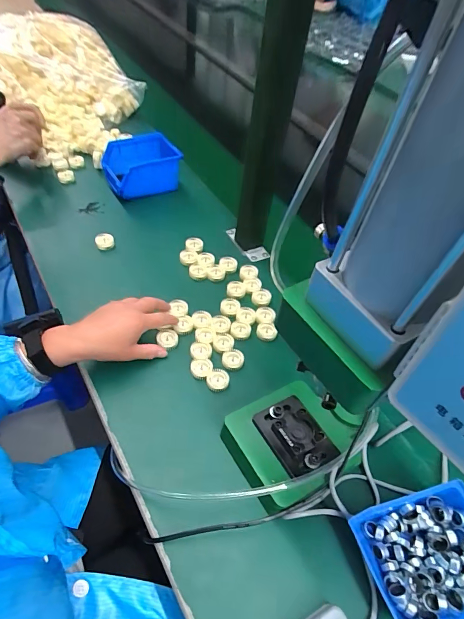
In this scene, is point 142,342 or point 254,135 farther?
point 254,135

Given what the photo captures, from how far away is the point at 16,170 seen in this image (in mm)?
823

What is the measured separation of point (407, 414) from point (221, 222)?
23.89 inches

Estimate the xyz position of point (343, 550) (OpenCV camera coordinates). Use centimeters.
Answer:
(12.5, 27.6, 35.9)

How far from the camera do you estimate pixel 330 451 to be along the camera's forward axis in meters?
0.394

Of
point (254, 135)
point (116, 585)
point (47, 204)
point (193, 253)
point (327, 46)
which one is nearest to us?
point (116, 585)

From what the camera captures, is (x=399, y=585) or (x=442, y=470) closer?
(x=399, y=585)

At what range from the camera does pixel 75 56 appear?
101.5 cm

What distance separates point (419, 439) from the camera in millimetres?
463

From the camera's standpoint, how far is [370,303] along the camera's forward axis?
0.714 ft

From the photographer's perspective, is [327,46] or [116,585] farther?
[327,46]

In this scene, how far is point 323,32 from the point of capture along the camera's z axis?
1.698 metres

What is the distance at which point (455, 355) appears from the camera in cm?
16.7

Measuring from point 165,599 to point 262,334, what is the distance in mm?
410

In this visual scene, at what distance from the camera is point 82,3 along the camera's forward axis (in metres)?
2.368

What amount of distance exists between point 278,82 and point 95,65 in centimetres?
57.8

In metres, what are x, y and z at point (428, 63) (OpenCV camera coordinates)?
(0.077, -0.091, 0.169)

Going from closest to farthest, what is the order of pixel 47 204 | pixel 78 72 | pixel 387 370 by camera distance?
pixel 387 370 < pixel 47 204 < pixel 78 72

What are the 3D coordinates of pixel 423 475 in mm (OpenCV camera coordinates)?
(253, 227, 449)

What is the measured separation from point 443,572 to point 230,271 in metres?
0.520

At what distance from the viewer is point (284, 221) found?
361 mm

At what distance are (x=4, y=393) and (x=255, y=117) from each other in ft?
2.278

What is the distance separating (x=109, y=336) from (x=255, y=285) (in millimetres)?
277
